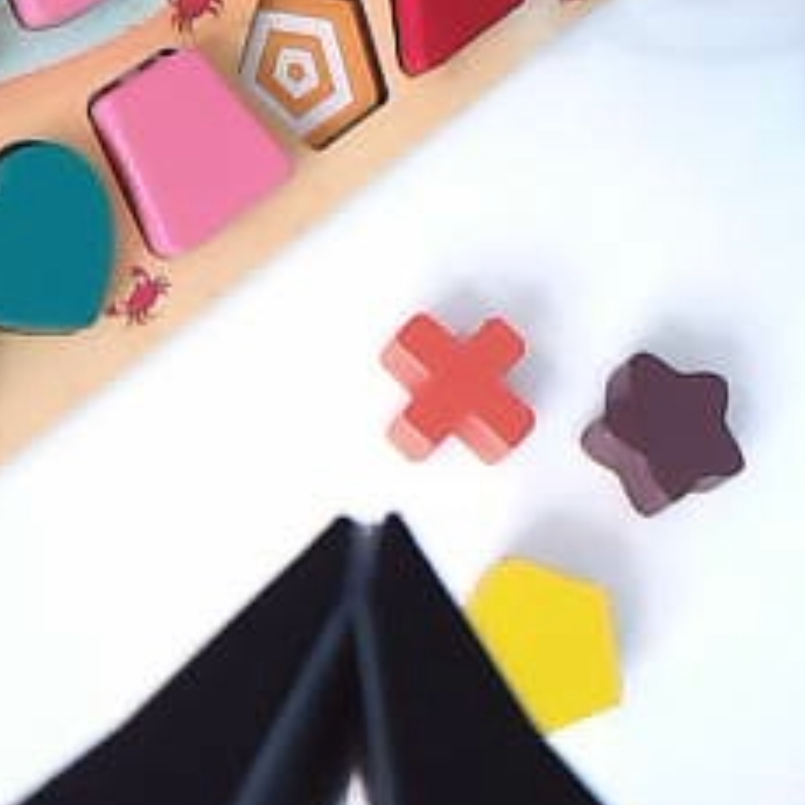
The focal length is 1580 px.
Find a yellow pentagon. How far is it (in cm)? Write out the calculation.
Position in the image: (544, 642)
Endpoints: (509, 559), (604, 710)
Apparent size = √((604 − 509)² + (710 − 559)²) = 178 px
Real size ≈ 3.3 cm
Depth = focal length × real size ÷ apparent size = 1580 × 3.3 ÷ 178 = 29.3 cm
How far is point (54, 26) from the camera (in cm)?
28.6
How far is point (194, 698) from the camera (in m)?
0.087
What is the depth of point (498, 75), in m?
0.348
